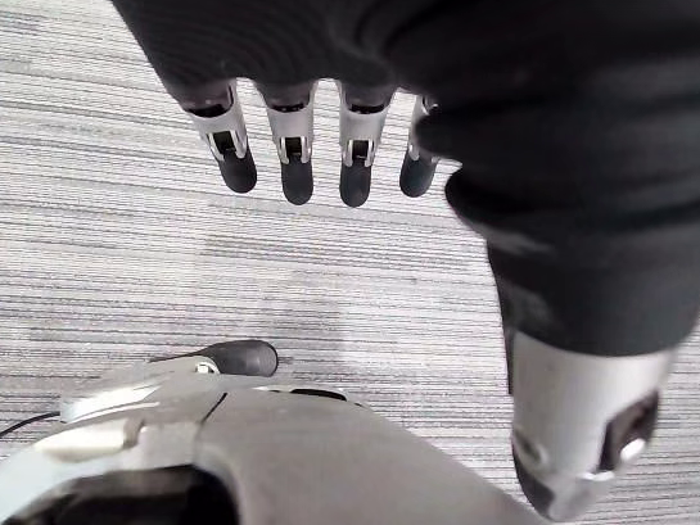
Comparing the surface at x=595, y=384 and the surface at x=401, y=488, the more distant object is the surface at x=401, y=488.
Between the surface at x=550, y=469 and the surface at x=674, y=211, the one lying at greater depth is the surface at x=550, y=469.
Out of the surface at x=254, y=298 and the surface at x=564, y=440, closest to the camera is the surface at x=564, y=440.
